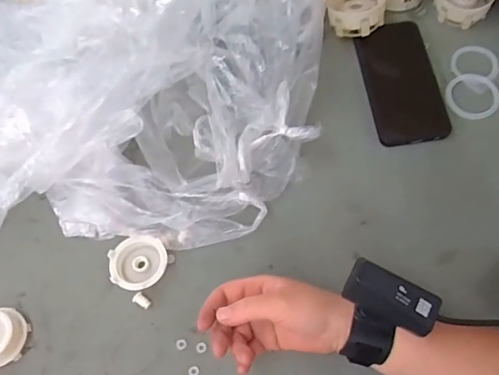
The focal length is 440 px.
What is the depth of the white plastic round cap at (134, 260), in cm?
42.9
